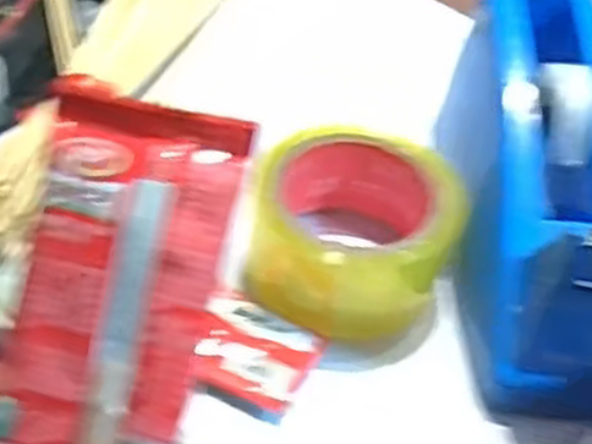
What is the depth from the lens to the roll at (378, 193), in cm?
48.7
